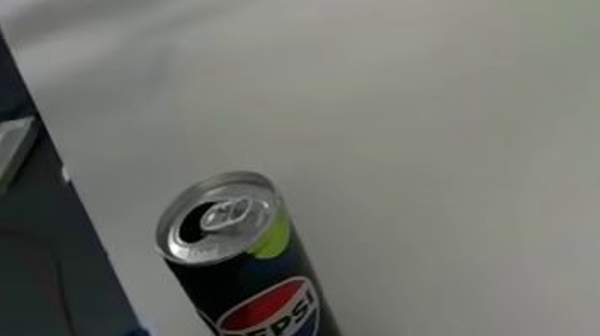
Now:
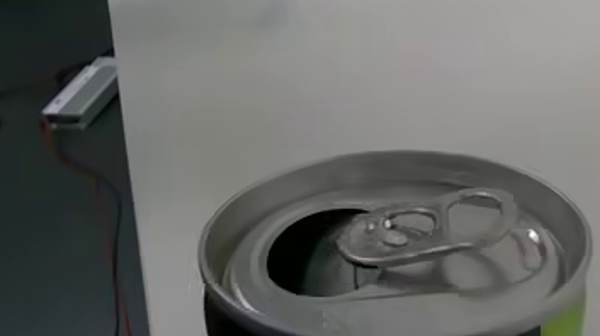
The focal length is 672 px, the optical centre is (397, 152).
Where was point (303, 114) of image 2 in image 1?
[191, 143]
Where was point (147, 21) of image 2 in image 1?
[68, 99]
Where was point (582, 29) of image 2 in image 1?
[362, 49]
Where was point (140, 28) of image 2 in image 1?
[64, 106]
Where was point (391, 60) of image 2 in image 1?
[243, 95]
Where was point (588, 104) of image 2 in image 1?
[363, 100]
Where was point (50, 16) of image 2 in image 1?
out of view
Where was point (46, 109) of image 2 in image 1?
out of view
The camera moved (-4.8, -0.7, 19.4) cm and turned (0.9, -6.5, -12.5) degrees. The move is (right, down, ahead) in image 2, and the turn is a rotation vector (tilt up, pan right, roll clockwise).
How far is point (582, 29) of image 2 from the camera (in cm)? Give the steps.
Match in image 1: (362, 49)
Lens distortion: small
Without the rotation = (362, 49) rotated by (-0.9, 6.5, 12.5) degrees = (460, 63)
Disparity in x = 460 - 582 = -122 px
Pixels from centre = 460 - 397 = 63 px
Depth = (focal length · move right - pixels from centre · move ahead) / disparity = (672 · (-4.8) - 63 · 19.4) / (-122) = (-3225.6 - 1222.2) / (-122) = -4447.8 / (-122) = 36.5 cm
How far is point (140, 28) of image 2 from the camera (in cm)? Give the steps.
Match in image 1: (64, 106)
Lens distortion: small
Without the rotation = (64, 106) rotated by (-0.9, 6.5, 12.5) degrees = (170, 59)
Disparity in y = 59 - 28 = 31 px
Pixels from centre = 59 - 152 = -93 px
Depth = (focal length · move down - pixels from centre · move ahead) / disparity = (672 · (-0.7) - (-93) · 19.4) / 31 = (-470.4 - (-1804.2)) / 31 = 1333.8 / 31 = 43.0 cm
